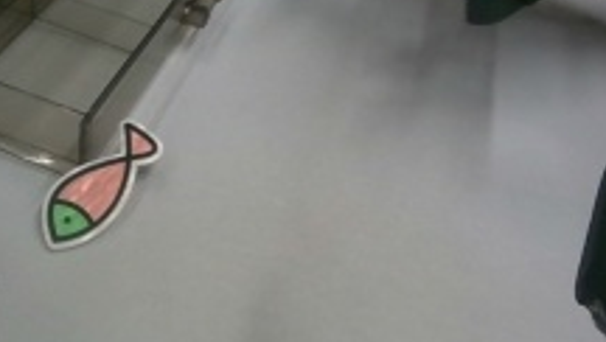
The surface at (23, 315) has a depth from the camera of 179 mm.
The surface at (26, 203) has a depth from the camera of 206 mm.
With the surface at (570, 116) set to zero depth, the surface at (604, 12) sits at 84 mm.
